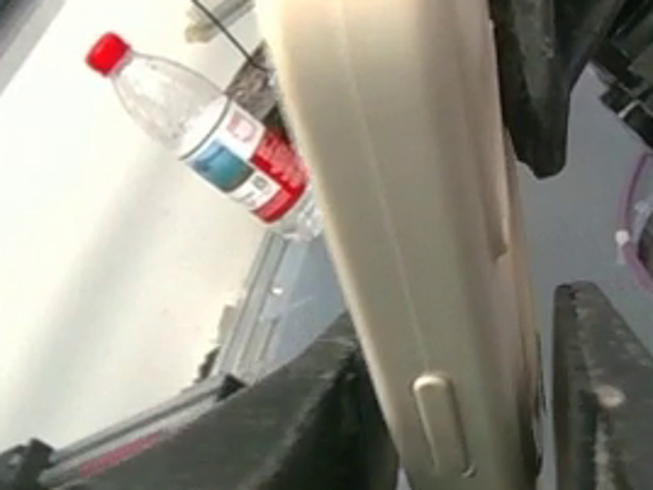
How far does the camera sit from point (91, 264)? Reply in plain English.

About 2.40 m from the camera.

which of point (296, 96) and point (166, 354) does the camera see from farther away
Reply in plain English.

Point (166, 354), it's more distant.

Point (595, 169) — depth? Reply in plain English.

That's 0.64 m.

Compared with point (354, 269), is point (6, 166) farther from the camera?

yes

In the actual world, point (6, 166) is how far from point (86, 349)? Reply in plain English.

About 0.43 m.

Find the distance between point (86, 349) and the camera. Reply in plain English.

Point (86, 349) sits about 2.32 m away.

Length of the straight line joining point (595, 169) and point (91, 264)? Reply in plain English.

1.88 m

